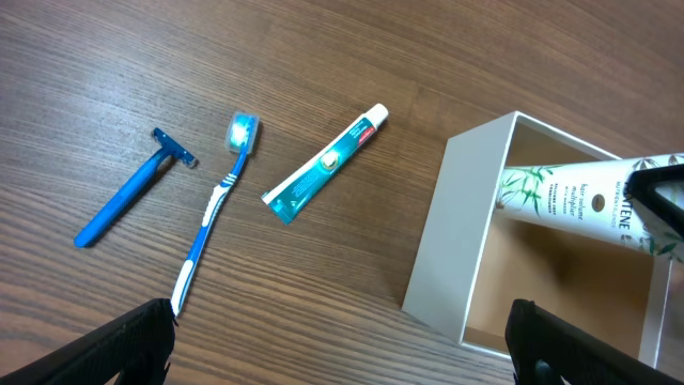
### If a tool sits on the right side of the white tube at (563,197) in the camera's view and pushes it sideways, will the white tube at (563,197) move away from the gripper?
no

### A crop window is centered on the blue razor at (172,149). To re-center it on the white tube at (563,197), which way should it slide, right or left?
right

### In photo terms, if a rope tied to the blue razor at (172,149) is pulled leftwards, does the blue razor at (172,149) move toward the centre or away from the centre?
away from the centre

